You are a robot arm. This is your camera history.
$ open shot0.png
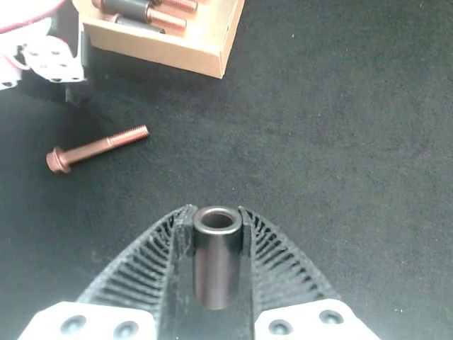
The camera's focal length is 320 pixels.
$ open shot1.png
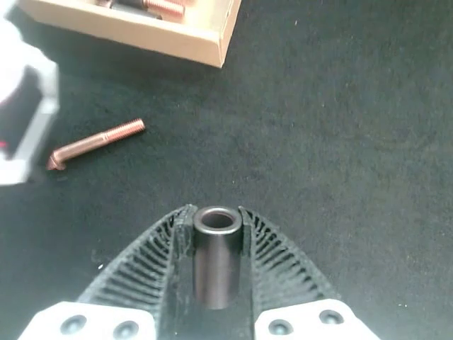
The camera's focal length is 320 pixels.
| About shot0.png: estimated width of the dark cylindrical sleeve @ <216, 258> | 18 millimetres |
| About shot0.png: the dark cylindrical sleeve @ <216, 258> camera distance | 120 millimetres |
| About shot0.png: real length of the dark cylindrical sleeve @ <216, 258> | 43 millimetres |
